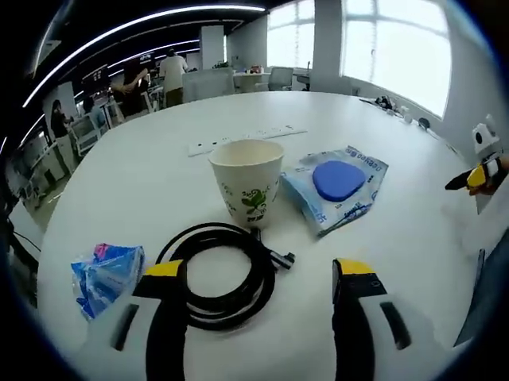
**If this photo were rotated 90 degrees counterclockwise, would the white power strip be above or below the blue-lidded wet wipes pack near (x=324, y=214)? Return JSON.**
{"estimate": "below"}

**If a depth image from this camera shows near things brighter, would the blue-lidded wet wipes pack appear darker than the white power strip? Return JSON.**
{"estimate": "no"}

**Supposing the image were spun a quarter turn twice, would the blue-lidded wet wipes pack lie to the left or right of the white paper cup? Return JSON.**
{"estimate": "left"}

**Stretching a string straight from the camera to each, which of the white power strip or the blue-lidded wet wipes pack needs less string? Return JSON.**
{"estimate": "the blue-lidded wet wipes pack"}

